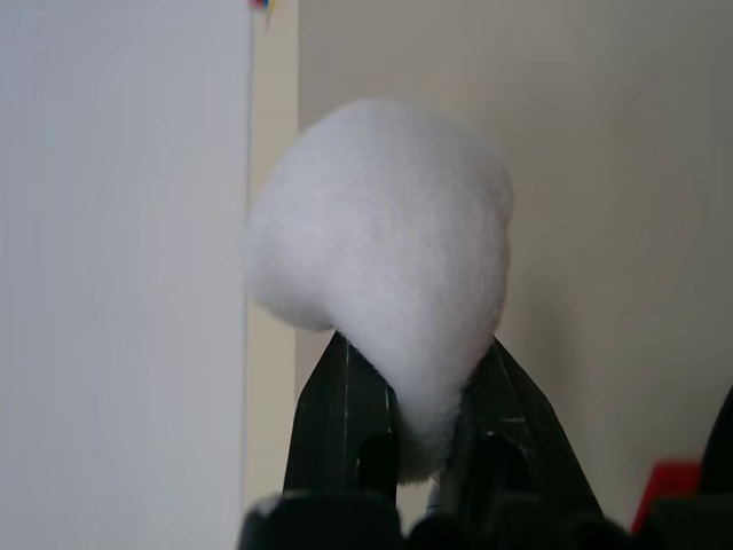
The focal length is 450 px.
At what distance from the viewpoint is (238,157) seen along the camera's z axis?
23.80 inches

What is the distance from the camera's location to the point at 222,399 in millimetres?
563

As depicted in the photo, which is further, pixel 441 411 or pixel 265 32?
pixel 265 32

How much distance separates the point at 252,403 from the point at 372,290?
53.6cm

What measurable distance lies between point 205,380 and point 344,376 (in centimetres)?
54.6

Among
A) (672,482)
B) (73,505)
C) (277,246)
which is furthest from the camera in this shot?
(73,505)

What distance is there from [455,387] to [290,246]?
3.2 cm

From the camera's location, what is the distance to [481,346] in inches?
2.53

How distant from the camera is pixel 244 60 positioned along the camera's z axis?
0.618 m

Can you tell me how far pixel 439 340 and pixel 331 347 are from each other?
0.053 ft

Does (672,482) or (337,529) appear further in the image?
(672,482)

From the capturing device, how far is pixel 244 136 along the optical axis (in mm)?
609

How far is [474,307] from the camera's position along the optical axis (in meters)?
0.063

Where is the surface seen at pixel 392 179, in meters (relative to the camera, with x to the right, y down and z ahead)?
(0.004, -0.014, 0.063)

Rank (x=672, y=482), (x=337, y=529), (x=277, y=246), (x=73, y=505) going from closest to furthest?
(x=337, y=529), (x=277, y=246), (x=672, y=482), (x=73, y=505)

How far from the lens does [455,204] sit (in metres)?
0.063

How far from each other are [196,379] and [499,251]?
556 mm

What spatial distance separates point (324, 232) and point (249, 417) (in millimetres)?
547

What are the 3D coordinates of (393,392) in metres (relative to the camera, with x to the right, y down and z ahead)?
(0.004, 0.016, 0.062)

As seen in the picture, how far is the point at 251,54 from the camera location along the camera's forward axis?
623 mm

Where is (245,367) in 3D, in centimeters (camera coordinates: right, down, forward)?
(-15.5, 11.4, 57.8)

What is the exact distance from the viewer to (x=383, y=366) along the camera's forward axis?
0.062 metres
